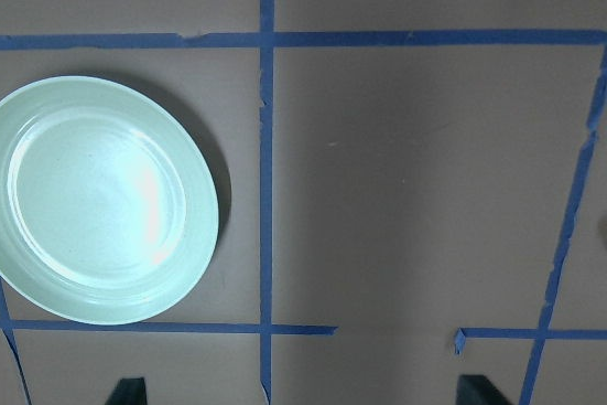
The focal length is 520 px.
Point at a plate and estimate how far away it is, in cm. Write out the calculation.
Pixel: (89, 190)
Endpoints: (2, 100), (179, 299)
Apparent size = √((179 − 2)² + (299 − 100)²) = 266 px
Real size ≈ 19.5 cm
Depth = focal length × real size ÷ apparent size = 520 × 19.5 ÷ 266 = 38.1 cm
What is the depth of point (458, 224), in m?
0.408
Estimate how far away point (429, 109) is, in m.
0.376
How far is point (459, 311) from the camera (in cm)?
43.9
